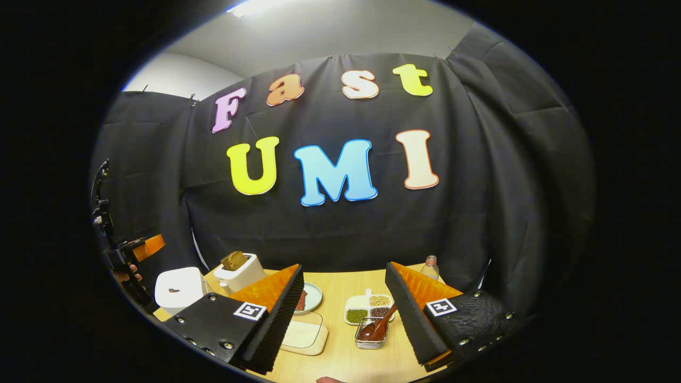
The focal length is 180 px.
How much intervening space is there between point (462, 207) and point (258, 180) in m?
1.001

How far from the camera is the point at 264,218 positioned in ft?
2.652

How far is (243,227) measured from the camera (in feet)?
2.696

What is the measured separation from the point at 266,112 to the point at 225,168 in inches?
16.29

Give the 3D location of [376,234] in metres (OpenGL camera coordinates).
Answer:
(0.164, -0.212, -0.770)

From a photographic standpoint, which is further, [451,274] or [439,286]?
[451,274]

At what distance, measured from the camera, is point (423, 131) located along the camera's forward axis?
2.309 feet

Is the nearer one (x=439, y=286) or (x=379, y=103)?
(x=439, y=286)

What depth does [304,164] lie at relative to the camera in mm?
770

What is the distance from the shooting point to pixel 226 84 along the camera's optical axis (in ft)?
2.389

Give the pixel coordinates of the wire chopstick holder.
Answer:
(370,338)

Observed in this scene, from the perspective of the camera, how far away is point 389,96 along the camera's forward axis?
2.335 feet

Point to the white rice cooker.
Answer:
(178,289)

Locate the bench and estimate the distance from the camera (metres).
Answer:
(340, 298), 0.515 metres

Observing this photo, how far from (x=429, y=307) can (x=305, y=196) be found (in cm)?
75.4

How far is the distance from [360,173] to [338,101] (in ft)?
1.406

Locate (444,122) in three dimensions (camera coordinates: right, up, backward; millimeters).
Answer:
(521, 418, -678)

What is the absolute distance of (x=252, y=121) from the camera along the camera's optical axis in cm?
76.2

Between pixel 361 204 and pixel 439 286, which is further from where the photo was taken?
pixel 361 204

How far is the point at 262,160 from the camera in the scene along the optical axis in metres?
0.774
